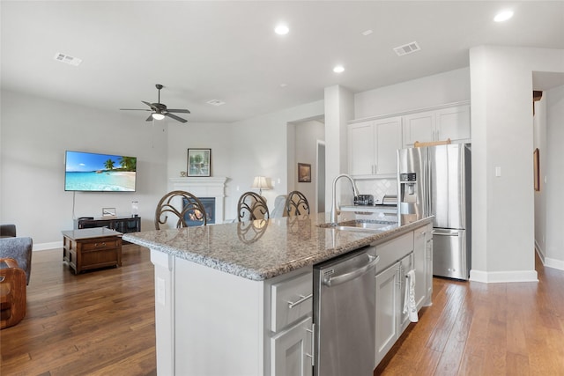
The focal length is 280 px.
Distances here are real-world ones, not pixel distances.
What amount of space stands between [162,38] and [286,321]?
3451mm

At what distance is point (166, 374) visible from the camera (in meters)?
1.25

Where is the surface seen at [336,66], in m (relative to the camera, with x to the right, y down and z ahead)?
(0.77, -1.74, 3.98)

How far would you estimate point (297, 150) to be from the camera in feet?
21.4

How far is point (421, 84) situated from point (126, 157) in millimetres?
5998

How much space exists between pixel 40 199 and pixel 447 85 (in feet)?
23.8

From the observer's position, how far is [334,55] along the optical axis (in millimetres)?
3660

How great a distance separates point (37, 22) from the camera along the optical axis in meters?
2.87

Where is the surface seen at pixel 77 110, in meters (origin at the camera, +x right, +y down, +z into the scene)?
(-4.14, -1.57, 5.65)

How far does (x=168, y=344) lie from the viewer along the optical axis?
1.23 m

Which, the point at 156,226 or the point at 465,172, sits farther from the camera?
the point at 465,172

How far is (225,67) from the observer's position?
401cm

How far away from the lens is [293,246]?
1.17m

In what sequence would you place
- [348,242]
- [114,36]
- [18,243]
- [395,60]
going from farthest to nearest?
1. [395,60]
2. [114,36]
3. [18,243]
4. [348,242]

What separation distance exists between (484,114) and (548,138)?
1551 mm

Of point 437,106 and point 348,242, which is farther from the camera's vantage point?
point 437,106

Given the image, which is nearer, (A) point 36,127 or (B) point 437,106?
(B) point 437,106

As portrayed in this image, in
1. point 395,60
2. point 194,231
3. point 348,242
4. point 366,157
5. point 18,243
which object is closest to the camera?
point 348,242

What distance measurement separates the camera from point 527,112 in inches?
131

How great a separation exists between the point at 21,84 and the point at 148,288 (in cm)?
421

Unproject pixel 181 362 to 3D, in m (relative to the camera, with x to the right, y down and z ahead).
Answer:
(-0.42, 0.74, 1.18)

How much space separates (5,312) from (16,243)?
569mm

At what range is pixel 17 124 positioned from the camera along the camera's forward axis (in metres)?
4.95
